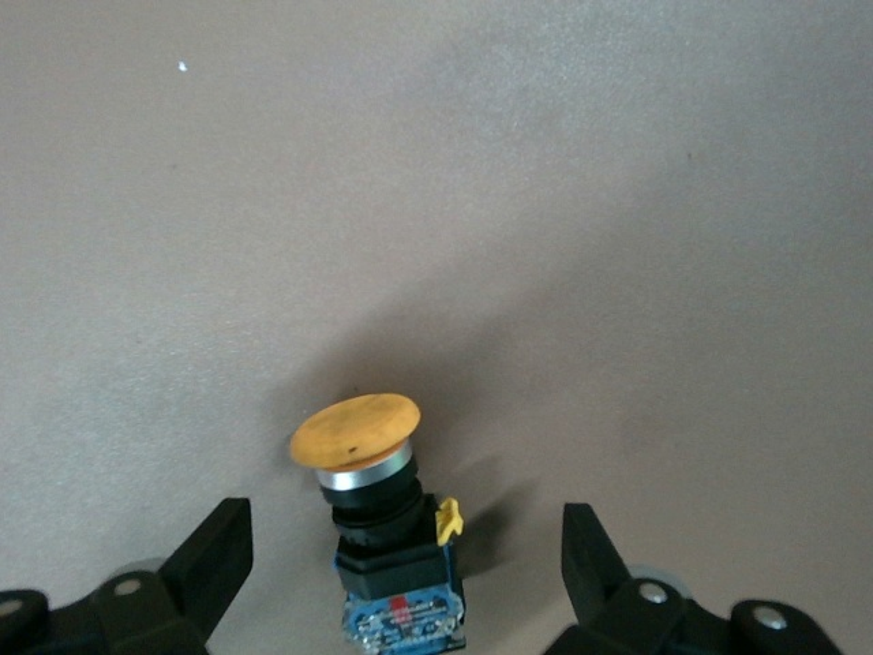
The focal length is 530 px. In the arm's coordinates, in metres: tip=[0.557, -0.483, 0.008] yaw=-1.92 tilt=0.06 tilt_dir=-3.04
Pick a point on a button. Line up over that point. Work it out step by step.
Button: at (385, 546)
Going straight down, the gripper lands at: (407, 533)
Gap right in the picture ≈ -0.006 m
Gap up in the picture ≈ 0.002 m
Picture right, in the arm's axes = (cos(yaw), sin(yaw)) = (cos(-1.92), sin(-1.92)) = (-0.342, -0.940)
Picture up, in the arm's axes = (-sin(yaw), cos(yaw)) = (0.940, -0.342)
Move = gap right × picture right + gap up × picture up = -0.006 × (-0.342, -0.940) + 0.002 × (0.940, -0.342) = (0.004, 0.005) m
New position = tip + move = (0.557, -0.483) + (0.004, 0.005) = (0.561, -0.478) m
Length of the move = √(0.004² + 0.005²) = 0.006 m
Already lined up (within 0.02 m)? 0.006 < 0.02, so yes
